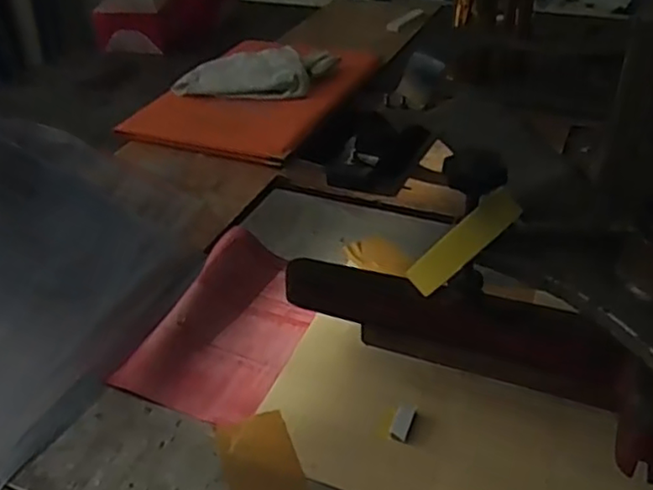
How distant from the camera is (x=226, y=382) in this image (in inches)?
19.44

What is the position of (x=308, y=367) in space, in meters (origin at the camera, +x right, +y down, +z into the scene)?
(-0.014, 0.094, 0.502)

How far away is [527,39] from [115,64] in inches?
27.36

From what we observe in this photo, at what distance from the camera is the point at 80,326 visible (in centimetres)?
53.2

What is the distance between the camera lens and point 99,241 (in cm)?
58.5

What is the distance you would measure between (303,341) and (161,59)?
2.805ft

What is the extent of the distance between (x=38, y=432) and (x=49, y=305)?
4.30 inches

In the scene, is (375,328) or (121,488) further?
(375,328)

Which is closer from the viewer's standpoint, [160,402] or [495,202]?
[495,202]

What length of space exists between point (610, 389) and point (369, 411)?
159 mm

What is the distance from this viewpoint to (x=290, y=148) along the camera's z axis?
30.61 inches

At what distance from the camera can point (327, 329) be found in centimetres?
53.1

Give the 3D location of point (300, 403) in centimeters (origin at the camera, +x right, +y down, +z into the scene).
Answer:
(-1.9, 11.5, 47.4)

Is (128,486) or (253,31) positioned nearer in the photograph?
(128,486)

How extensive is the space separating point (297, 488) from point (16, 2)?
7.302 ft

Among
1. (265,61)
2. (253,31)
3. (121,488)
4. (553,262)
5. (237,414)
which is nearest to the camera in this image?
(553,262)

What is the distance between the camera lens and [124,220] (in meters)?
0.61

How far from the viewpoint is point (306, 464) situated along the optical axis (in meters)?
0.43

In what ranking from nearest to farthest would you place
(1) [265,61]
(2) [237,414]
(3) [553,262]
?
1. (3) [553,262]
2. (2) [237,414]
3. (1) [265,61]

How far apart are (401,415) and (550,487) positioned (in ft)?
0.34

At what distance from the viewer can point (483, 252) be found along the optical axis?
39.0cm

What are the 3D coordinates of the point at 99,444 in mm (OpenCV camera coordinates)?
(-157, 138, 453)

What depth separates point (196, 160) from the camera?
31.40 inches
